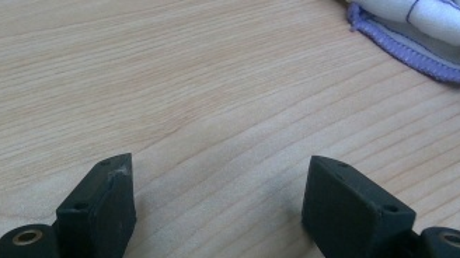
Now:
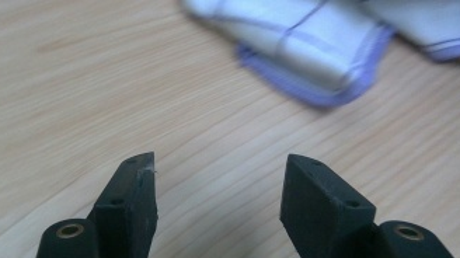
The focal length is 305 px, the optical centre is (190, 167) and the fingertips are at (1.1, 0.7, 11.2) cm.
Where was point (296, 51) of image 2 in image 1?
[434, 14]
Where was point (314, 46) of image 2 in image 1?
[457, 10]
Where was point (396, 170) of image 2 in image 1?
out of view
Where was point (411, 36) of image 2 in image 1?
out of view
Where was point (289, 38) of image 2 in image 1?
[426, 0]
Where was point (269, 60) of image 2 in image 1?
[384, 26]
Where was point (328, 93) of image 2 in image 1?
out of view
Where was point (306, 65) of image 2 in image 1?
[444, 32]
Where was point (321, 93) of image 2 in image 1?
[452, 67]
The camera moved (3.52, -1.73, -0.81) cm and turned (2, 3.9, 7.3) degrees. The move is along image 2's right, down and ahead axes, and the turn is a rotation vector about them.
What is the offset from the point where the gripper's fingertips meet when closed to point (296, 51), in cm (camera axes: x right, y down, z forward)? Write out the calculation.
In image 1: (434, 14)
Lens distortion: small
With the camera's turn undone = (434, 14) rotated by (-2, -3.9, -7.3) degrees = (379, 7)
Disparity in x = 379 - 296 = 83 px
Pixels from centre = 379 - 190 = 189 px
Depth = (focal length * move right - pixels from centre * move ahead) / disparity = (305 * 3.52 - 189 * (-0.81)) / 83 = (1073.6 - (-153.09)) / 83 = 1226.69 / 83 = 14.8 cm
Right of the camera = (x - centre x) * depth / focal length = (296 - 190) * 14.8 / 305 = 5.1 cm
Down from the camera = (y - centre y) * depth / focal length = (51 - 167) * 14.8 / 305 = -5.6 cm
Offset = (right, down, depth) - fingertips = (5.1, -5.6, 14.8) - (1.1, 0.7, 11.2) = (4.0, -6.3, 3.6) cm
Between the fingers? no
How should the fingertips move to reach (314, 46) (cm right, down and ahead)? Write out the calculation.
In image 1: (457, 10)
Lens distortion: small
With the camera's turn undone = (457, 10) rotated by (-2, -3.9, -7.3) degrees = (399, 2)
Disparity in x = 399 - 314 = 85 px
Pixels from centre = 399 - 190 = 209 px
Depth = (focal length * move right - pixels from centre * move ahead) / disparity = (305 * 3.52 - 209 * (-0.81)) / 85 = (1073.6 - (-169.29)) / 85 = 1242.89 / 85 = 14.6 cm
Right of the camera = (x - centre x) * depth / focal length = (314 - 190) * 14.6 / 305 = 5.9 cm
Down from the camera = (y - centre y) * depth / focal length = (46 - 167) * 14.6 / 305 = -5.8 cm
Offset = (right, down, depth) - fingertips = (5.9, -5.8, 14.6) - (1.1, 0.7, 11.2) = (4.8, -6.5, 3.4) cm
Between the fingers? no
